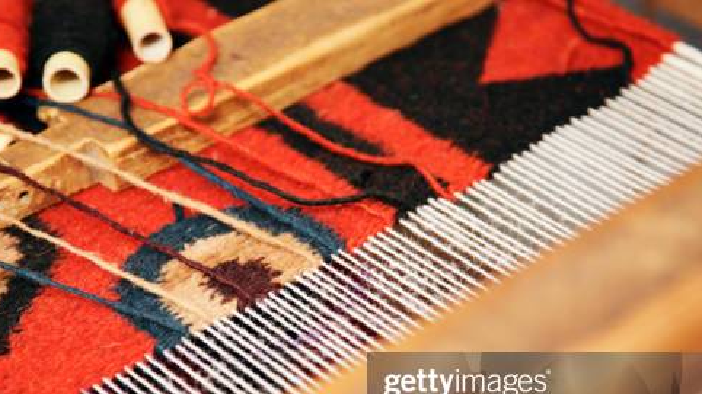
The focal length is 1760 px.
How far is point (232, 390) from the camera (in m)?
0.683
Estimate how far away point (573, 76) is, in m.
0.843
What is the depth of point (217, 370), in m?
0.691
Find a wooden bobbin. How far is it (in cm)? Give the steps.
Location: (66, 77)
Edge pixels: (57, 53), (75, 102)
Span in pixels = √((75 − 57)² + (102 − 53)²) = 52 px
Real span ≈ 2.4 cm
Depth = focal length × real span ÷ span in pixels = 1760 × 2.4 ÷ 52 = 81.2 cm
